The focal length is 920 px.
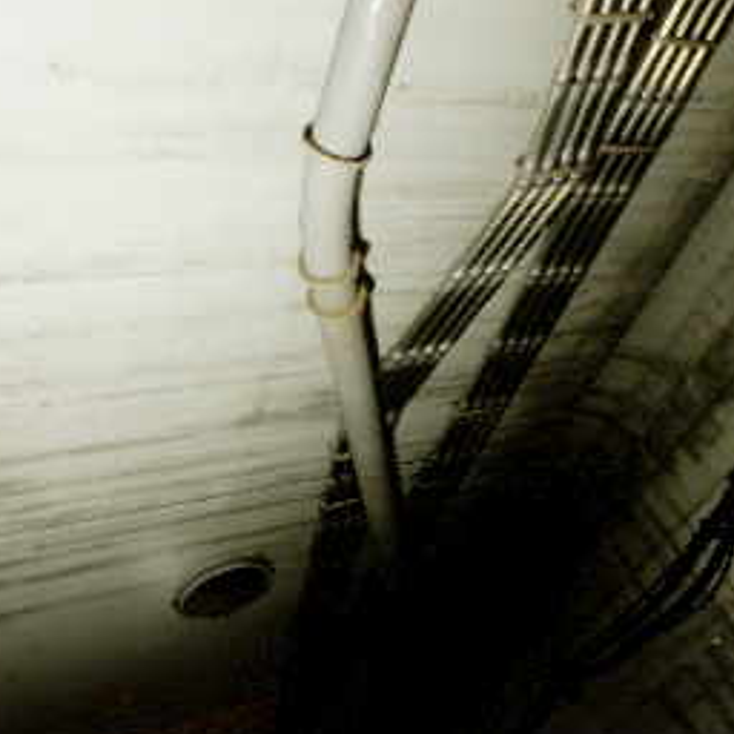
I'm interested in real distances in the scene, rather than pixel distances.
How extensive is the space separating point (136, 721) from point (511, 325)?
540 cm

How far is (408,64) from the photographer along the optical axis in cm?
434

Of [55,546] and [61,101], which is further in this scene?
[55,546]

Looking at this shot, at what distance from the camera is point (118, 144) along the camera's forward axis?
3998 mm

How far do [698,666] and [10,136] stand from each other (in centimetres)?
613

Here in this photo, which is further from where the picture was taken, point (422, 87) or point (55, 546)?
point (55, 546)

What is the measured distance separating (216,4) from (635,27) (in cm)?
203

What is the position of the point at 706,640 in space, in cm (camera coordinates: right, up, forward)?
(264, -216, 693)

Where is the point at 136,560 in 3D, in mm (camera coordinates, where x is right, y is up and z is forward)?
(-1639, -1401, 6374)

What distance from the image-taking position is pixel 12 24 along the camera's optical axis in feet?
11.4

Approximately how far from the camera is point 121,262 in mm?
4443

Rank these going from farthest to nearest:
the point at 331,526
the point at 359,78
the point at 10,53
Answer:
the point at 331,526, the point at 359,78, the point at 10,53

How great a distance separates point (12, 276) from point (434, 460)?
3.57 meters

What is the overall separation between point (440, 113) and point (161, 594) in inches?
165

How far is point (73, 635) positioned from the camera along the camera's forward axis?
22.2ft

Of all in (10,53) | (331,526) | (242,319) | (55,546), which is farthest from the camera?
(331,526)

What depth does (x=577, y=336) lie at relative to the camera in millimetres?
6656

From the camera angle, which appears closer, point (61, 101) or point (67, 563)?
point (61, 101)

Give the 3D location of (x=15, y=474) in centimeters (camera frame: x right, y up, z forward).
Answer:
(-201, -64, 520)

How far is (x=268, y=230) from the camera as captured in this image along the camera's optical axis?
15.4ft

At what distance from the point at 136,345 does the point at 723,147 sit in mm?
3693

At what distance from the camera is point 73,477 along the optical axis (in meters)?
5.43

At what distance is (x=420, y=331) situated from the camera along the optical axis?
5.56 m
